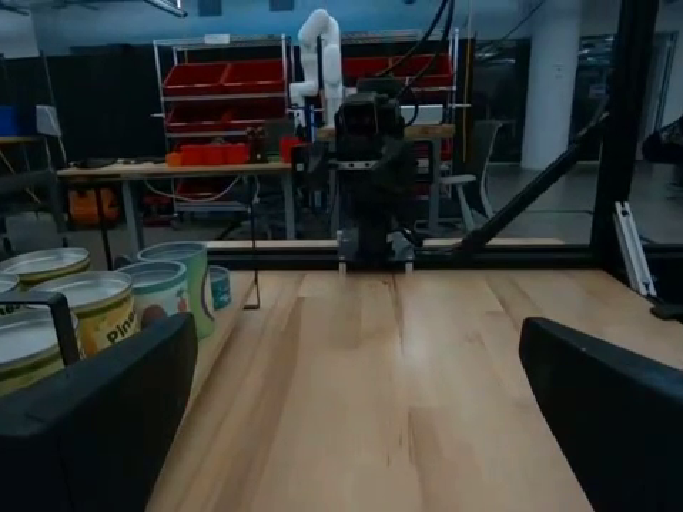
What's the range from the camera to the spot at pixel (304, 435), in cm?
38.1 cm
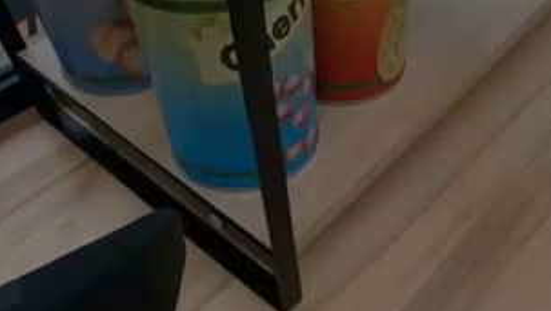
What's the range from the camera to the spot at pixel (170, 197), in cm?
30.2 cm
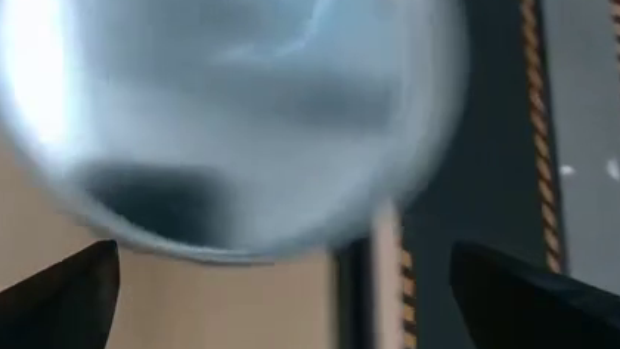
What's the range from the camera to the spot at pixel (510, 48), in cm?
139.4 cm
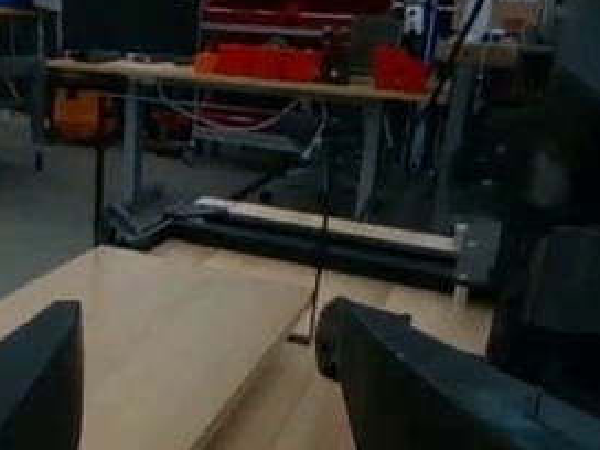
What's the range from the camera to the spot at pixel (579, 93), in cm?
24.9 cm
